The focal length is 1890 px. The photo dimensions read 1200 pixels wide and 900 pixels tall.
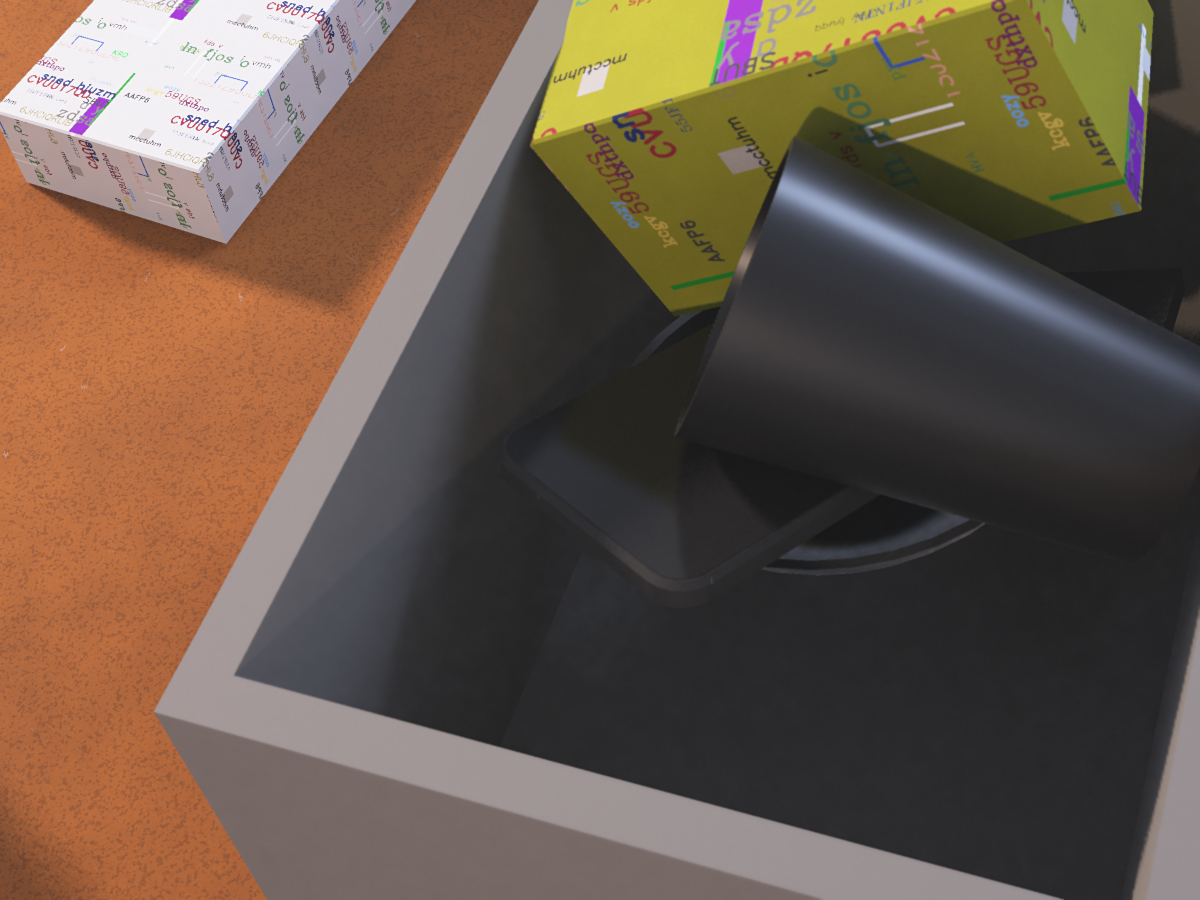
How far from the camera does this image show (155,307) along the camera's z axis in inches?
26.44

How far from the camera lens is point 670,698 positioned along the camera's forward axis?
1.806 ft

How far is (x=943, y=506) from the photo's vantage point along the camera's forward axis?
414 millimetres

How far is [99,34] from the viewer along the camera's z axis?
70.8 cm

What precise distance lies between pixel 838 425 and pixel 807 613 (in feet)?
0.575

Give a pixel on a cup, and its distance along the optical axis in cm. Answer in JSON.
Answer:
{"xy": [943, 369], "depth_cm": 39.0}

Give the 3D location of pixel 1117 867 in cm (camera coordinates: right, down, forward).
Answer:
(13.8, 11.1, 50.5)

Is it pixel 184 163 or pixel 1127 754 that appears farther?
pixel 184 163

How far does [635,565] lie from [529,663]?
0.153 meters

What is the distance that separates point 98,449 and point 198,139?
0.384 feet

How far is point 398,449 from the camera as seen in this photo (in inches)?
16.90

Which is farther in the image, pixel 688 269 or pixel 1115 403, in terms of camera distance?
pixel 688 269

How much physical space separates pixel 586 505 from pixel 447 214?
77 millimetres

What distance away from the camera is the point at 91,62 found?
699 millimetres

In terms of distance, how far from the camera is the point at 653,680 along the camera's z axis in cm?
55.5

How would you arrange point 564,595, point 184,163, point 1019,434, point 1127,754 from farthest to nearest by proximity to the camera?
1. point 184,163
2. point 564,595
3. point 1127,754
4. point 1019,434

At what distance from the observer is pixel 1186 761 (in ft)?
1.116

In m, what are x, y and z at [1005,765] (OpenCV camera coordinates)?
(0.113, 0.088, 0.526)
